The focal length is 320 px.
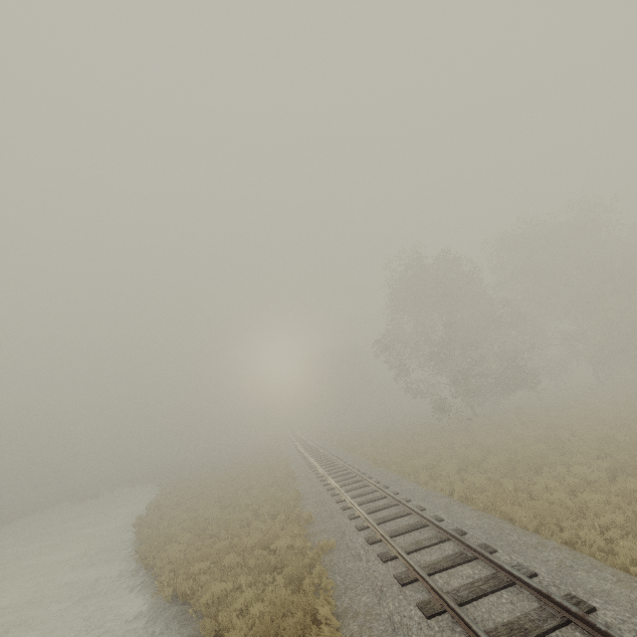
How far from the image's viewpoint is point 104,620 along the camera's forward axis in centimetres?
1045

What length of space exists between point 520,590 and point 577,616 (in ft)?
3.96

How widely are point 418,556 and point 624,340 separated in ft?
112

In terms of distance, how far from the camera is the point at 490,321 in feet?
103

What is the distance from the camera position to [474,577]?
687cm

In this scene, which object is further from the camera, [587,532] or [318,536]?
[318,536]

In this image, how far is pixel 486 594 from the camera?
623 centimetres

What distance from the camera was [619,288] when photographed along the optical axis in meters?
29.5

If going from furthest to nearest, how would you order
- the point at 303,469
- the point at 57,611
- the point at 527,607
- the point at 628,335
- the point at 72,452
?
the point at 72,452 > the point at 628,335 > the point at 303,469 > the point at 57,611 > the point at 527,607

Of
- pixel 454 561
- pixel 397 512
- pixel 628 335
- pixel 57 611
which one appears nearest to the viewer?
pixel 454 561

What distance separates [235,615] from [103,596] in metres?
8.11

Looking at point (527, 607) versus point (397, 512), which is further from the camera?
point (397, 512)

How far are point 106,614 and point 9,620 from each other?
217 inches

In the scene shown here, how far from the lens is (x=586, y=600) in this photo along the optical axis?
556 centimetres

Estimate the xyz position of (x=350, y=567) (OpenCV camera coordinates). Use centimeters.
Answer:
(89, 684, 874)

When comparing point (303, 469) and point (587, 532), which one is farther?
point (303, 469)

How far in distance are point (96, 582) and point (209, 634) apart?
9.59 m

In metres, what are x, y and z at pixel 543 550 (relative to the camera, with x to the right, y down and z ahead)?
(5.32, 5.49, 7.52)
